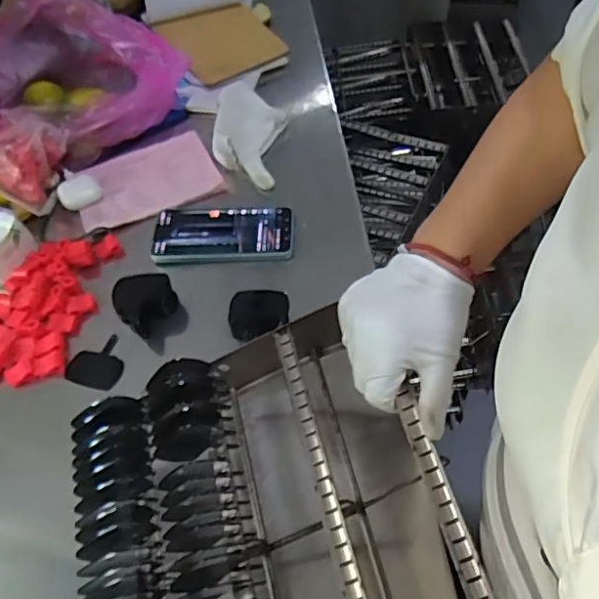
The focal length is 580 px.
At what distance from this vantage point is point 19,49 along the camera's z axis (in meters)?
0.88

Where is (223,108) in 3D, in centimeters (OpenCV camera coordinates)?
(-9.8, -25.7, 82.0)

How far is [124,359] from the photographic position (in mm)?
638

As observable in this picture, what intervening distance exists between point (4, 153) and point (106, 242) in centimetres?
16.2

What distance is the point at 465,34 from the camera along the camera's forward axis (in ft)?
4.57

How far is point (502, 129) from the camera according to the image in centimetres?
41.3

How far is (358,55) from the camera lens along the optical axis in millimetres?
1384

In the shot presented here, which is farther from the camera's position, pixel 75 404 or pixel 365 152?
pixel 365 152

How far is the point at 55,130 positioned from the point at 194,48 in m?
0.28

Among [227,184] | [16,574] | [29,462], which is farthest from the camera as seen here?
[227,184]

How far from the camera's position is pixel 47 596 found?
0.51 m

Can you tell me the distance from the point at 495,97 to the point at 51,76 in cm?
90.7

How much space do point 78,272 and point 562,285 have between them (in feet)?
1.94

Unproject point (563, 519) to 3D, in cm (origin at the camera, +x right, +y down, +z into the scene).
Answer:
(12.0, 10.0, 24.8)

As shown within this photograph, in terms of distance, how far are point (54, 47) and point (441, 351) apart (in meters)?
0.75

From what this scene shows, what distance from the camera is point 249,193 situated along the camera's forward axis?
78.7 centimetres

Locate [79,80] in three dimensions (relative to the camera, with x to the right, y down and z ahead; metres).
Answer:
(-0.312, -0.317, 0.913)

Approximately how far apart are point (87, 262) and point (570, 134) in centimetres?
54.0

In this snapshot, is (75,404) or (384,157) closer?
(75,404)

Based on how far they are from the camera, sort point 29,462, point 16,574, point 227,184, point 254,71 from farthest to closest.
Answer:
point 254,71
point 227,184
point 29,462
point 16,574

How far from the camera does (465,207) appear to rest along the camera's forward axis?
44.5 cm

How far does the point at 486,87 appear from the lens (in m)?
1.33

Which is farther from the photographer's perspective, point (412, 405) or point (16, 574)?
point (16, 574)
